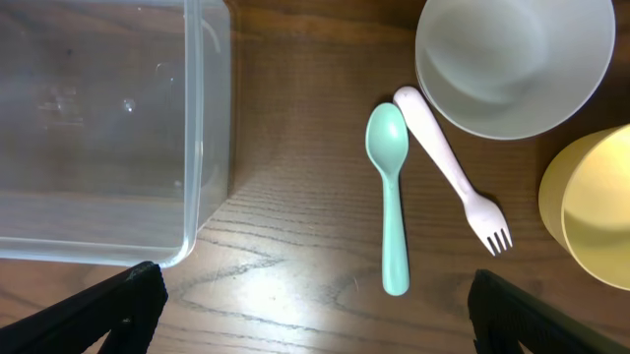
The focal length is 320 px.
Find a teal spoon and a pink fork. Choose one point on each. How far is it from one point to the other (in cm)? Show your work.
Teal spoon: pixel (391, 198), depth: about 26.2 cm
Pink fork: pixel (453, 167), depth: about 25.5 cm
Offset in the image plane: about 5.4 cm
Depth offset = 26.2 - 25.5 = 0.7 cm
Straight-line distance = sqrt(offset in the image plane^2 + depth offset^2) = sqrt(5.4^2 + 0.7^2) = 5.4 cm
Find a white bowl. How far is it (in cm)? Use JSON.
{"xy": [512, 59], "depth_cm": 24.1}
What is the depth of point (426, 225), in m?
0.266
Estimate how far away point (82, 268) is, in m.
0.293
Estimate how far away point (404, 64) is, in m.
0.248
